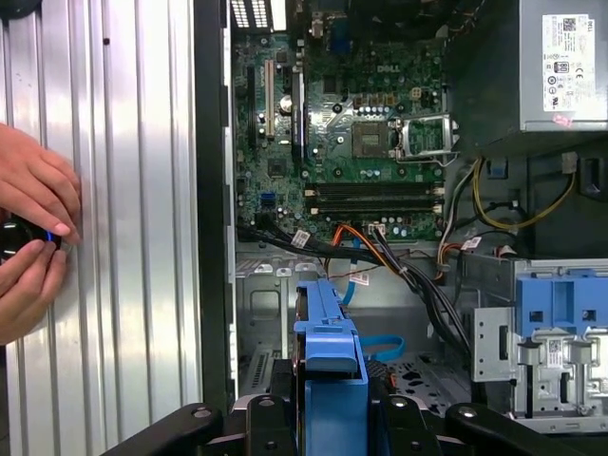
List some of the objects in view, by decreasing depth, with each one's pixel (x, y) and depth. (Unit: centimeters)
green motherboard: [325, 138]; 44.3 cm
black cable bundle: [526, 237]; 43.2 cm
black cable bundle: [435, 301]; 36.5 cm
grey power supply unit: [531, 76]; 30.2 cm
blue drive bracket: [572, 302]; 29.6 cm
blue drive bracket: [335, 382]; 12.5 cm

